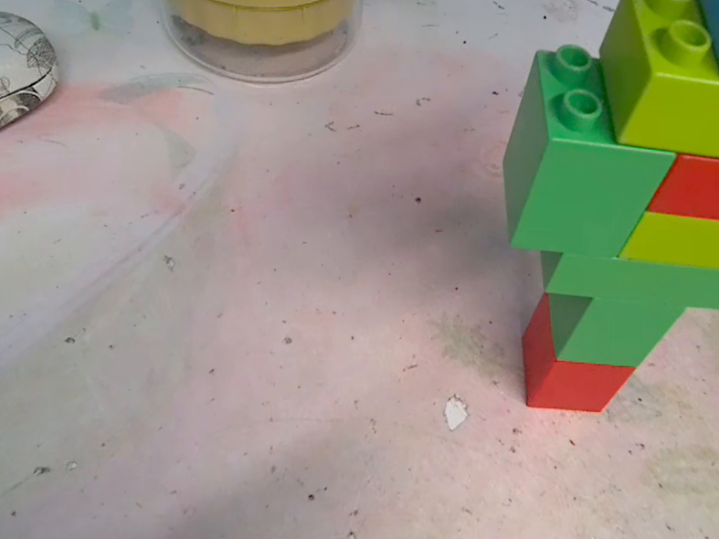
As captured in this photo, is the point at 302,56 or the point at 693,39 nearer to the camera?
the point at 693,39

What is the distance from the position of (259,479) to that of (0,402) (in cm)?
9.8

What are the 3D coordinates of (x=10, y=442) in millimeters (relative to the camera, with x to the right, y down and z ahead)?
(-120, 57, 236)

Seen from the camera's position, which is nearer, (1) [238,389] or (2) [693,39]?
(2) [693,39]

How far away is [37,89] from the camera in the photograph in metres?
0.307

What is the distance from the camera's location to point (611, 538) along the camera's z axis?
0.718 ft

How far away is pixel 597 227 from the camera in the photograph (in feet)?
0.491

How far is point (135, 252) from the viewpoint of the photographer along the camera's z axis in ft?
0.921

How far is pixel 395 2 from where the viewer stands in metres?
0.389

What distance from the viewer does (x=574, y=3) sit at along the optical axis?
405 mm

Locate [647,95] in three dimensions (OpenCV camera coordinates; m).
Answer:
(0.058, -0.033, 0.116)

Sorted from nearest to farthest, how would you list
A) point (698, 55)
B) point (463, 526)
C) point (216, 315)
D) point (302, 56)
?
point (698, 55), point (463, 526), point (216, 315), point (302, 56)

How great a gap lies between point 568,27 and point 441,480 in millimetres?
294

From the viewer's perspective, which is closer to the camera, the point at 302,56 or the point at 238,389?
the point at 238,389

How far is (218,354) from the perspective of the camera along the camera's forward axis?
0.256m

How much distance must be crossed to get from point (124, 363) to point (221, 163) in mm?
102

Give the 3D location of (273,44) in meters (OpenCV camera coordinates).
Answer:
(-0.041, -0.107, 0.321)

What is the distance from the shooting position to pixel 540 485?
0.752ft

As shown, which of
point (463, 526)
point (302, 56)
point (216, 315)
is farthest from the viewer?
point (302, 56)

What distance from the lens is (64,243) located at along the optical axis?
28.2cm

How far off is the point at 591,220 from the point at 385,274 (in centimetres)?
13.9

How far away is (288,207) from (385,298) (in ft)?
0.212

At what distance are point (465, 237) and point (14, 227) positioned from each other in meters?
0.196
